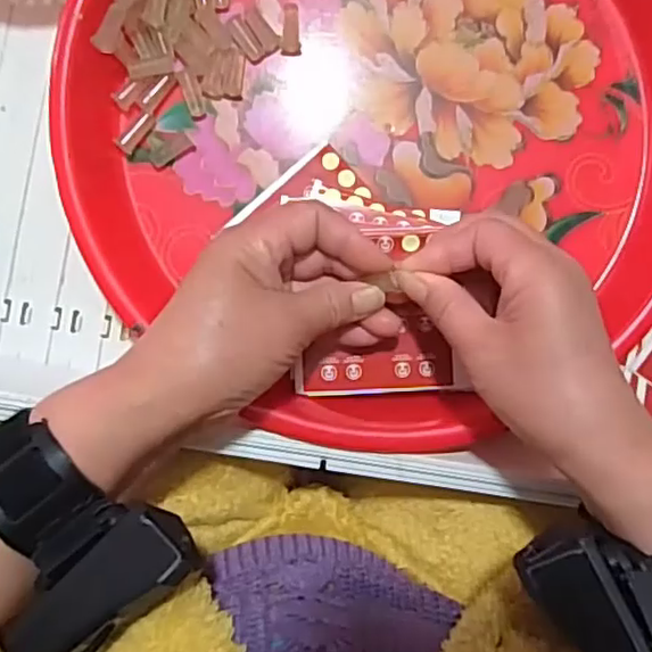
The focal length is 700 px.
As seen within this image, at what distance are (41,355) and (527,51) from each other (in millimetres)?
314

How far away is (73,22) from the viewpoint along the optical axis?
33.6 cm

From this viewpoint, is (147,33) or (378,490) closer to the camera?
(147,33)

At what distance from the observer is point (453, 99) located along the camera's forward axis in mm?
373

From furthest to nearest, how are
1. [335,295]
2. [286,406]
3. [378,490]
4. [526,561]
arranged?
[378,490] → [286,406] → [335,295] → [526,561]

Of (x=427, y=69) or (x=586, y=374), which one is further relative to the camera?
(x=427, y=69)

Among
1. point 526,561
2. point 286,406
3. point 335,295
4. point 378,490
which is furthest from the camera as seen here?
point 378,490

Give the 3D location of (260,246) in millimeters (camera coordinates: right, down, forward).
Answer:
(-28, -35, 301)

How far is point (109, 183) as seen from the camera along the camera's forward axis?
0.360m

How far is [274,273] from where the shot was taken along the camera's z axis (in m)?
0.304

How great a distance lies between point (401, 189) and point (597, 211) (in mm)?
110

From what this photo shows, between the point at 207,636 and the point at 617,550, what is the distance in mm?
164

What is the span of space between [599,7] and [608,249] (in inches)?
5.36

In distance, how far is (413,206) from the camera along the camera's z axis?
37.3 centimetres

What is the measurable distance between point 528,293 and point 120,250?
201 millimetres

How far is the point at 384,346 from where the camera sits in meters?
0.360

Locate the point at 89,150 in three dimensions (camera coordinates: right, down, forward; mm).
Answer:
(-118, -88, 347)

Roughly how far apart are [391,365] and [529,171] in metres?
0.132

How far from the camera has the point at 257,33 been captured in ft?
1.203

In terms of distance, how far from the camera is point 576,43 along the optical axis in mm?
373

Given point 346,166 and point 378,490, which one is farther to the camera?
point 378,490

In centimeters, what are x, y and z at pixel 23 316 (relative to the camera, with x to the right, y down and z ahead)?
(-16.2, -0.6, 38.2)

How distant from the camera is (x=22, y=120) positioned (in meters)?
0.381
